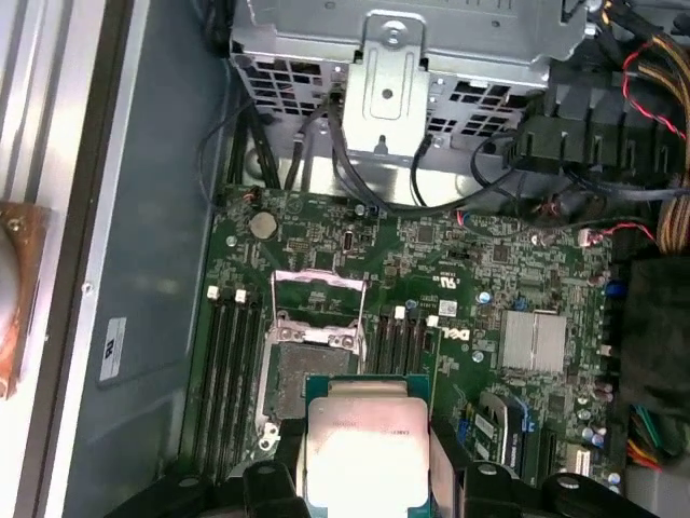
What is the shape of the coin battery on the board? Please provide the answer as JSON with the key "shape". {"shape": "round"}
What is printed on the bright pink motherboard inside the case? The motherboard is green rather than pink, and it bears a white Dell logo.
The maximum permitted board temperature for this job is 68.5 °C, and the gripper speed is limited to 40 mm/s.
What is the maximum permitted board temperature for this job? The maximum permitted board temperature is 68.5 °C.
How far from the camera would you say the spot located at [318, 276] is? 27.2 centimetres
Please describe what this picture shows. The picture shows the inside of an open computer case, with a gripper holding a processor over a green motherboard near an open socket frame, surrounded by memory slots and cables.
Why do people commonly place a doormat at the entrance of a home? A doormat allows people to wipe dirt and moisture from their shoes before entering.
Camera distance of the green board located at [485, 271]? 32.3 centimetres
